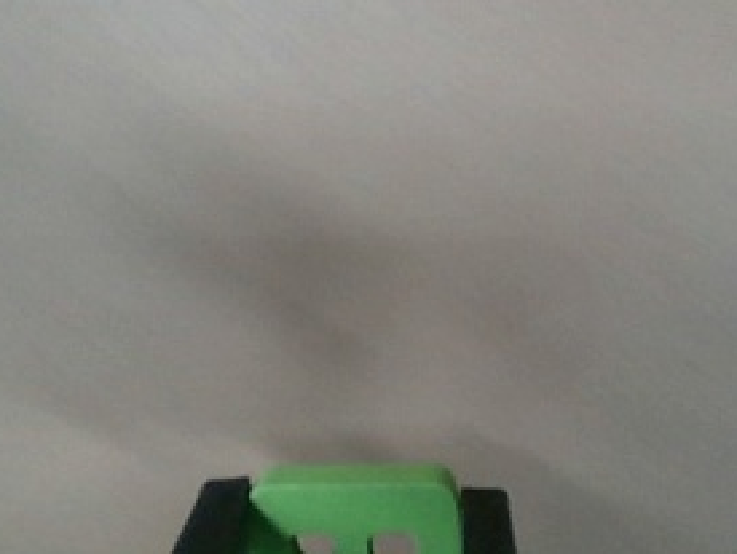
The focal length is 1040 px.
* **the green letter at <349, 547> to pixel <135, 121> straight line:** 81 mm
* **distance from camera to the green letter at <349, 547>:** 155 mm
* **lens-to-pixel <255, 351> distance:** 190 mm
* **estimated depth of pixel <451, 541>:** 155 mm
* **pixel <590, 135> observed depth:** 179 mm
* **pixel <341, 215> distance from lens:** 184 mm
